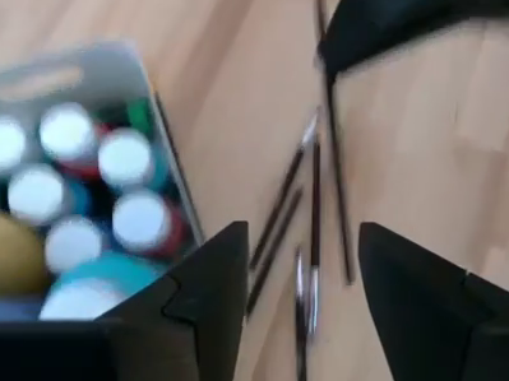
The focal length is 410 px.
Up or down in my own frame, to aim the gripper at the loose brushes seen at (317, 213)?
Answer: Down.
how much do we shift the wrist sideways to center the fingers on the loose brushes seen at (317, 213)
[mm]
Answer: 26 mm to the right.
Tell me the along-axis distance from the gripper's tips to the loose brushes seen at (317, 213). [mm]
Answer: Around 192 mm.
